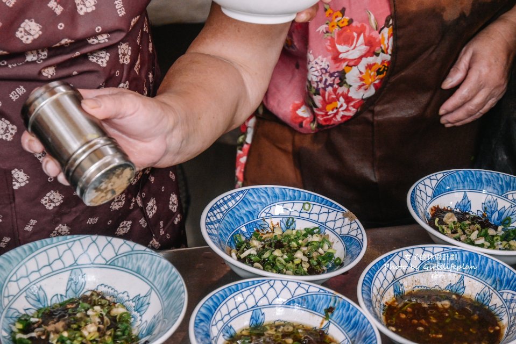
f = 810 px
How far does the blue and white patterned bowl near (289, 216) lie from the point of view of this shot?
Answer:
94.0 cm.
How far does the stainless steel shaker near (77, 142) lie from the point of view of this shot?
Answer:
66.6 cm.
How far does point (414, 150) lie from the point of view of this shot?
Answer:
107.4 cm.
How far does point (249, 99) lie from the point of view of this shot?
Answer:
98.3 cm.
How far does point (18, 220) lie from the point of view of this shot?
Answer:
85.7 cm.
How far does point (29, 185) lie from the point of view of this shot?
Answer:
84.5 cm.
